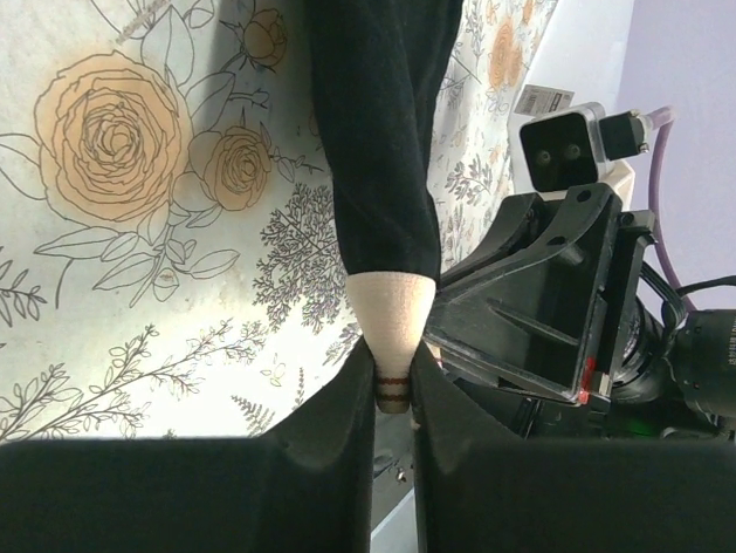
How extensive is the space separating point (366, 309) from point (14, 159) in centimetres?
8.1

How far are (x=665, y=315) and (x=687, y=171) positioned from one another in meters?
0.505

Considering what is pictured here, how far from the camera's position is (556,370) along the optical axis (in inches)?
8.05

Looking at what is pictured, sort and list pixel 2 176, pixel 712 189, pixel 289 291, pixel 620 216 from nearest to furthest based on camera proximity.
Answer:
pixel 2 176
pixel 289 291
pixel 620 216
pixel 712 189

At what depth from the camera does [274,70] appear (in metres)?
0.160

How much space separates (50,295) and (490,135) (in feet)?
1.054

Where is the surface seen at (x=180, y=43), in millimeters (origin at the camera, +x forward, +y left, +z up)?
(129, 47, 58)

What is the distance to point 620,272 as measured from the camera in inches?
8.58

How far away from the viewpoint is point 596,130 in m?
0.260

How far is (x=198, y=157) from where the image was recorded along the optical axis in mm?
144

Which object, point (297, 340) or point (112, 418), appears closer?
point (112, 418)

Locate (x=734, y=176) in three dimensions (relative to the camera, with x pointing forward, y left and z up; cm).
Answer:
(62.2, -47.9, 13.1)

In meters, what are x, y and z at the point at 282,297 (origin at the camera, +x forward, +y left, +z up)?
(0.199, 0.033, -0.008)

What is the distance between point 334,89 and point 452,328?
9.3cm

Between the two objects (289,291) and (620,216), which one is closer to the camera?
(289,291)

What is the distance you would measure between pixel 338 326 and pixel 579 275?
0.374ft

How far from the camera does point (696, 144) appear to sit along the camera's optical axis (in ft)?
2.102

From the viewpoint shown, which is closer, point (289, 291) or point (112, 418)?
point (112, 418)

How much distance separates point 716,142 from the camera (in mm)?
630

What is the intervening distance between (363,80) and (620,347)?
15.9cm

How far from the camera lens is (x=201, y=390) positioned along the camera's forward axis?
0.173m

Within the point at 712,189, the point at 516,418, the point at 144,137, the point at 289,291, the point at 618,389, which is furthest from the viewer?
the point at 712,189

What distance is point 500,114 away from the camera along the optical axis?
376 millimetres
